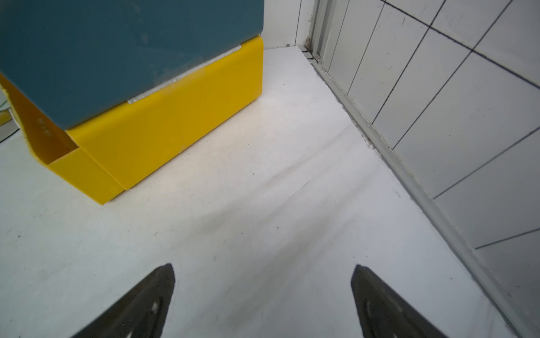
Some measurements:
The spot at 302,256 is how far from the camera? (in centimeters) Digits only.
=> 16.1
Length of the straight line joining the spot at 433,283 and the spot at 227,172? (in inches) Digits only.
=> 8.0
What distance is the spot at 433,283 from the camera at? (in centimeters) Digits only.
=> 15.4
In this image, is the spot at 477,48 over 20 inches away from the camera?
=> No.
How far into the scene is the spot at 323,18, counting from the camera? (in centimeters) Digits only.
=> 36.8
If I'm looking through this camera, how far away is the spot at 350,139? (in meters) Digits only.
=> 0.243
